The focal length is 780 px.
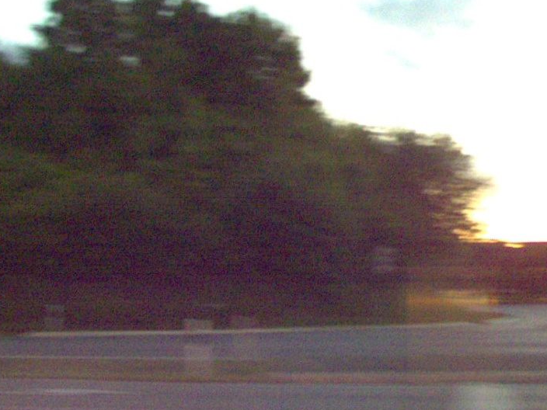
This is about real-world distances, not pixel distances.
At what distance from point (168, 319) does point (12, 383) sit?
18.4 meters

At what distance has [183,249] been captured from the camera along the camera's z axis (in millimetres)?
34605

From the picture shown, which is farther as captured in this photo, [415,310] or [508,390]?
[415,310]

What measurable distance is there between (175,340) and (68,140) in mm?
17771

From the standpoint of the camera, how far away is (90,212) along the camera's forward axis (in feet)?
112

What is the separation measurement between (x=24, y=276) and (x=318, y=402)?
26.3 metres

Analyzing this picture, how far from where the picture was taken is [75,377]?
50.5 ft

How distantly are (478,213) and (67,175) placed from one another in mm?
24964

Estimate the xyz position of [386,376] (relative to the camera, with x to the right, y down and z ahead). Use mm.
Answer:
(1964, 2879, 13119)

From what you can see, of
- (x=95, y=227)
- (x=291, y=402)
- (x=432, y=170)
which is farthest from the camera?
(x=432, y=170)

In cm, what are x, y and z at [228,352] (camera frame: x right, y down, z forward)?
(-125, 393, 2109)

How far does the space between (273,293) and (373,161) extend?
2210 cm

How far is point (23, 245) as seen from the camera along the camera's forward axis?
33889 millimetres

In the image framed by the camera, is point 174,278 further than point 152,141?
No

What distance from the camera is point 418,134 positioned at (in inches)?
1943

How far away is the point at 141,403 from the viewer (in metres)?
11.3

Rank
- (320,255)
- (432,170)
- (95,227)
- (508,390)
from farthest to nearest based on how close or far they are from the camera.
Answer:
(432,170), (320,255), (95,227), (508,390)

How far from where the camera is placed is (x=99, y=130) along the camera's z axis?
140 feet

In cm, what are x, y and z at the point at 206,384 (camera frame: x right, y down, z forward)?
(-120, 313, 1373)

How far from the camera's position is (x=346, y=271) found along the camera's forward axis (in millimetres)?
38461

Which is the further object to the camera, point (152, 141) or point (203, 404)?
point (152, 141)

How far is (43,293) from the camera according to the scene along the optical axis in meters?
33.6

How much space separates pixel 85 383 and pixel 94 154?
88.4ft
